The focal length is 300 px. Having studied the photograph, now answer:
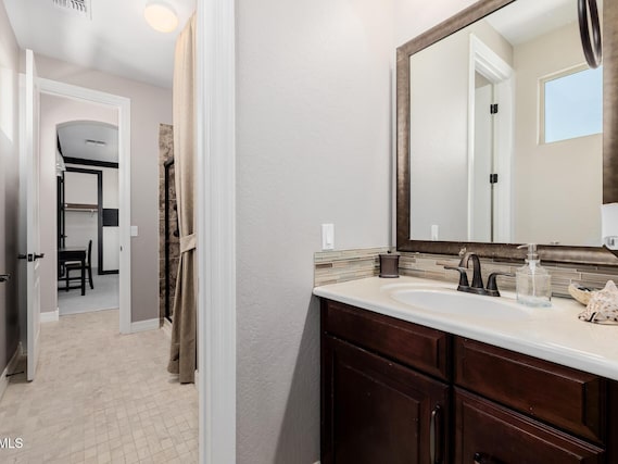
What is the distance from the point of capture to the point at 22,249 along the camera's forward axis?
242 centimetres

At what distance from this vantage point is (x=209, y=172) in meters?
1.06

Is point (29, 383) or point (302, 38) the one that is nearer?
point (302, 38)

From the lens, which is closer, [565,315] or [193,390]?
[565,315]

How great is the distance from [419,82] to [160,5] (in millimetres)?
1706

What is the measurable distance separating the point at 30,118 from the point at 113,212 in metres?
6.17

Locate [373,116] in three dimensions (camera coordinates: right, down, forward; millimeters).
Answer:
(325, -592, 1571)

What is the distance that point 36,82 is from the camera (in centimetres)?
220

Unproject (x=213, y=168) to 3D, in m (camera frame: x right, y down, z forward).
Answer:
(-0.34, -0.22, 1.05)

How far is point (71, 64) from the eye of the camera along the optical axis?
9.13ft

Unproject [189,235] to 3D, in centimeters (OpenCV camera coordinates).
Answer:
(-82, 2, 202)

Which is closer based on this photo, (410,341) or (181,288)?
(410,341)

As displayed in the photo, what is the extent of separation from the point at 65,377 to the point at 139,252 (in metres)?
1.34

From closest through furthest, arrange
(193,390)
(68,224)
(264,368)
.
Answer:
1. (264,368)
2. (193,390)
3. (68,224)

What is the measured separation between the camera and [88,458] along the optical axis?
142 centimetres

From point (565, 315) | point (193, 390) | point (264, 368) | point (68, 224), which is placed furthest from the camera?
point (68, 224)

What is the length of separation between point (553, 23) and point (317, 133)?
0.94 m

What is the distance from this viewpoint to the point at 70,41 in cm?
246

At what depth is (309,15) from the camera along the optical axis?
4.26ft

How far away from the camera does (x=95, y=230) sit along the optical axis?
7.13 meters

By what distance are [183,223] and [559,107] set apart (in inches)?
79.6

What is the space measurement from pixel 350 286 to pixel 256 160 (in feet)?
2.22

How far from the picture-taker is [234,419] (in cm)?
110
